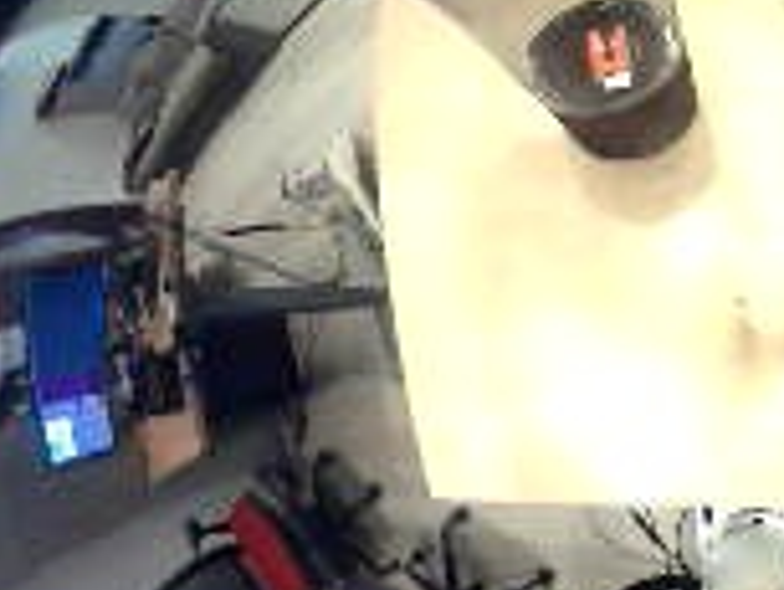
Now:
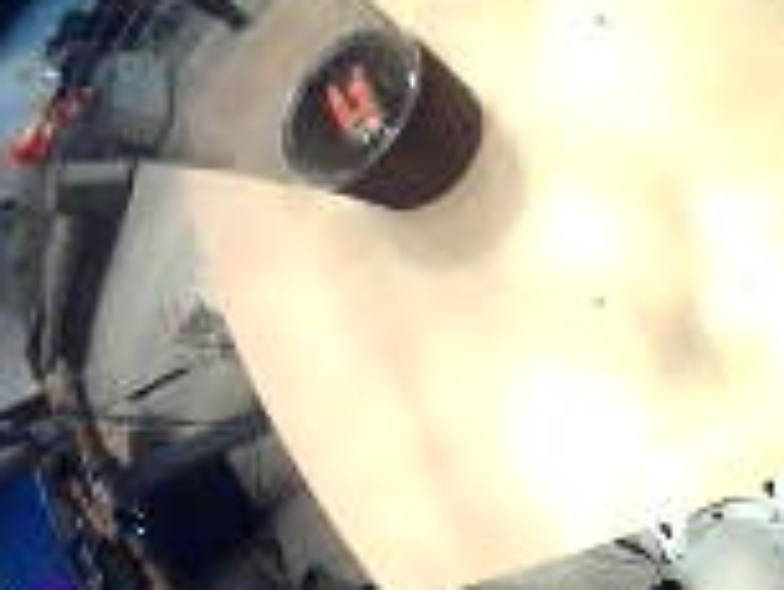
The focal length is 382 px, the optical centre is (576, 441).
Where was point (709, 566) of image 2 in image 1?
[738, 558]
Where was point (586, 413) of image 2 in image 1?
[684, 388]
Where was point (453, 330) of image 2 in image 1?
[597, 276]
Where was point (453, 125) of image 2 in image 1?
[680, 107]
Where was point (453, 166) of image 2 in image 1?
[659, 140]
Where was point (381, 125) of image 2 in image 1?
[629, 83]
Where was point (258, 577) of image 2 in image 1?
[275, 439]
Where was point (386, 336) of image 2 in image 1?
[533, 258]
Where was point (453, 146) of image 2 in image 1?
[672, 124]
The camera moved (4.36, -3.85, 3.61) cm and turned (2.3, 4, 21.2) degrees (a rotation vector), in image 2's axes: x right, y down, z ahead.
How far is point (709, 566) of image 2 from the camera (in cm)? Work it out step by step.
Match in image 1: (738, 558)
Lens distortion: too large to triangulate
Depth ≈ 31.4 cm
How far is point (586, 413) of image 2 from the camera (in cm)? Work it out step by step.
Match in image 1: (684, 388)
Lens distortion: small
Without the rotation = (684, 388) rotated by (-2.3, -4, -21.2) degrees = (633, 374)
Parallax in x = 633 - 586 = 47 px
Pixels from centre = 633 - 576 = 57 px
Depth = (focal length · move right - pixels from centre · move ahead) / parallax = (382 · 4.36 - 57 · 3.61) / 47 = (1665.52 - 205.77) / 47 = 1459.75 / 47 = 31.1 cm
